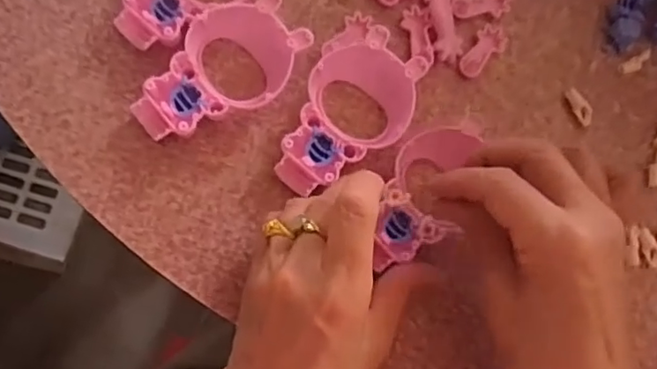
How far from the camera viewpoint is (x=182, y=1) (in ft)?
1.112

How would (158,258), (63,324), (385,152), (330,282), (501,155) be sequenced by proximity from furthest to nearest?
(63,324) → (385,152) → (158,258) → (501,155) → (330,282)

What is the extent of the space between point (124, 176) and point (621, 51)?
0.325 m

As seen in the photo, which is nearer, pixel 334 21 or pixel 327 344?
pixel 327 344

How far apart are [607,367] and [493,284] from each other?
0.058 m

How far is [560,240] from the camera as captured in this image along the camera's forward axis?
0.236 metres

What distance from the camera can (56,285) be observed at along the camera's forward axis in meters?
0.981

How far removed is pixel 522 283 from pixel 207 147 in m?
0.186

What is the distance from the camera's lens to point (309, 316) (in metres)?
0.245

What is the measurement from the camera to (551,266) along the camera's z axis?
238mm

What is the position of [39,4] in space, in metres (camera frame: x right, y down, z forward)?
(-0.168, -0.104, 0.335)

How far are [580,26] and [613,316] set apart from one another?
0.222 m

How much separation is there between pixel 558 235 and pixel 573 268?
0.048 ft

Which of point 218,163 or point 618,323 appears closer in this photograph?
point 618,323

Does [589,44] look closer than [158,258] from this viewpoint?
No

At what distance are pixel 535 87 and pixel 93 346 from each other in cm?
85.9

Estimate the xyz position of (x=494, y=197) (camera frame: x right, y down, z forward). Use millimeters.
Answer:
(74, 6, 258)

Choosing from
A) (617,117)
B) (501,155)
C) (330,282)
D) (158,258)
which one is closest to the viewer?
(330,282)

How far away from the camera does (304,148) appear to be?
326 mm

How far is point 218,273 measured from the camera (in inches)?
12.37

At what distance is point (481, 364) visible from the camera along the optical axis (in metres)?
0.324

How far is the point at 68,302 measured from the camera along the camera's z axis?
3.187ft

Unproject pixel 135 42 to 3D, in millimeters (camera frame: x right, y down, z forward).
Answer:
(-111, -81, 330)
